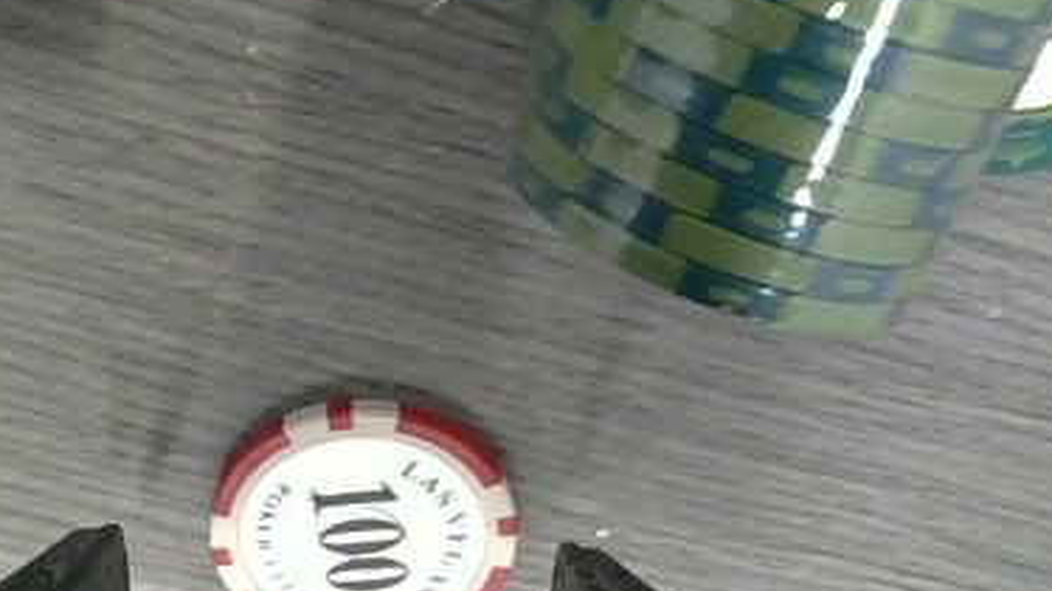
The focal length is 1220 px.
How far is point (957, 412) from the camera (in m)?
0.152
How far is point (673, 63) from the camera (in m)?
0.094
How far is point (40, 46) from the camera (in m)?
0.127
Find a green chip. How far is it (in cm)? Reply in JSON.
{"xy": [718, 80], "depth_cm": 9.2}
